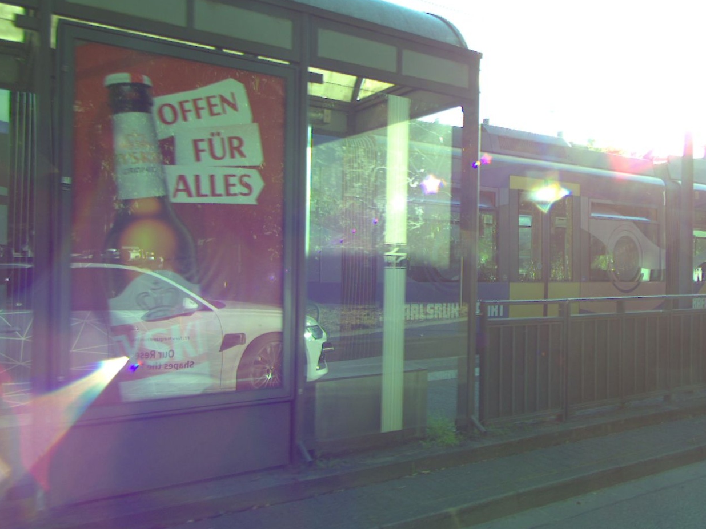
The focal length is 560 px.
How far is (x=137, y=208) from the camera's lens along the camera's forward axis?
2753 millimetres

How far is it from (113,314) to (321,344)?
399cm

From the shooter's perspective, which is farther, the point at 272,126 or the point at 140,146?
the point at 272,126

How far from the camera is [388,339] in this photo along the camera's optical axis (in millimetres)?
3661

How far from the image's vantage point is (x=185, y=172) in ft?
9.40

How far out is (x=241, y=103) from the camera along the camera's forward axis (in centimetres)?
306

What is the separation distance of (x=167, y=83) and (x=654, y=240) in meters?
9.51

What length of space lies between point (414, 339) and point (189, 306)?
15.4 feet

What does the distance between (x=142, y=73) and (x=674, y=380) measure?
529 centimetres

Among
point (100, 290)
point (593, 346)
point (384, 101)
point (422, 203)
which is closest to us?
point (100, 290)

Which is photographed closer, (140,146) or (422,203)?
(140,146)

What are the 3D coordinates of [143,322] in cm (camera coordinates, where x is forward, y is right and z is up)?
(278, -107, -28)

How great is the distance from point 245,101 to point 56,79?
0.97 m

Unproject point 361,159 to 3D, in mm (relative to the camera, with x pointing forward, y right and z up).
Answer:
(6689, 85, 1199)

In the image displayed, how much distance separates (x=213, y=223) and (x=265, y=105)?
0.72m

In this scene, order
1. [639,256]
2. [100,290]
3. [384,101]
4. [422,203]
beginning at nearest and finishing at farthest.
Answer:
[100,290], [384,101], [422,203], [639,256]

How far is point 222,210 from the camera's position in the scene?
301cm

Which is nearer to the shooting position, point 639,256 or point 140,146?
point 140,146

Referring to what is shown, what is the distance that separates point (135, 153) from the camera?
2.74 meters

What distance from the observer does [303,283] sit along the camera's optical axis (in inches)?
128

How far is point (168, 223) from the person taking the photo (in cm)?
283

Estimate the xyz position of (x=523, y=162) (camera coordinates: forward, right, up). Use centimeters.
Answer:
(824, 240, 139)

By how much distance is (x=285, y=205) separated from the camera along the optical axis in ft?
10.5
